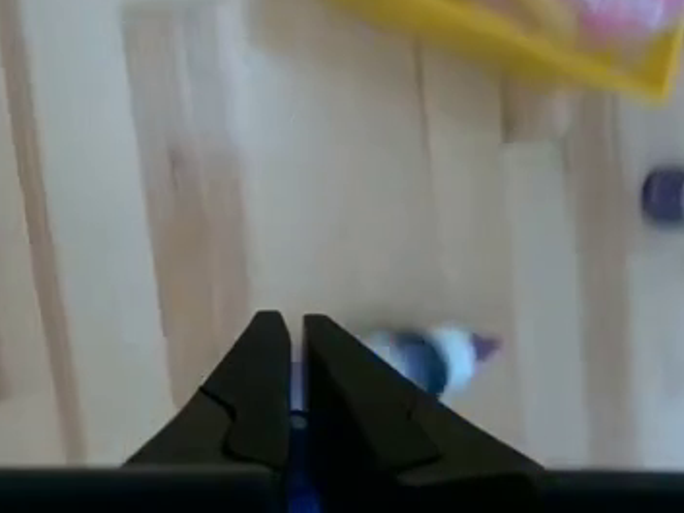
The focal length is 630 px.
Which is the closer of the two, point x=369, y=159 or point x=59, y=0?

point x=59, y=0

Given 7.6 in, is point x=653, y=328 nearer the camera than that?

no

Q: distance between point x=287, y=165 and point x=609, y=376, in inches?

9.0

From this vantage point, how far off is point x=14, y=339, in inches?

8.4

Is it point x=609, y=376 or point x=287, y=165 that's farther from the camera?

point x=609, y=376

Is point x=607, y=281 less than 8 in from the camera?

no

